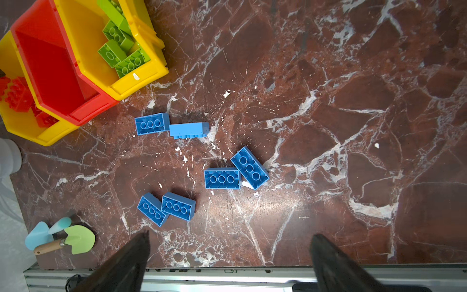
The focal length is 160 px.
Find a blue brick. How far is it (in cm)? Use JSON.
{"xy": [245, 161], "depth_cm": 28.1}
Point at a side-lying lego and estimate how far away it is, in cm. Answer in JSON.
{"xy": [177, 205], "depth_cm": 32.0}
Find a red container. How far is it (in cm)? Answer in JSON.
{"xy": [67, 94], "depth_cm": 34.4}
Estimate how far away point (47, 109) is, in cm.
31.1
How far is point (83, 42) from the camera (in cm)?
27.8
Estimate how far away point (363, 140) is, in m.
0.245
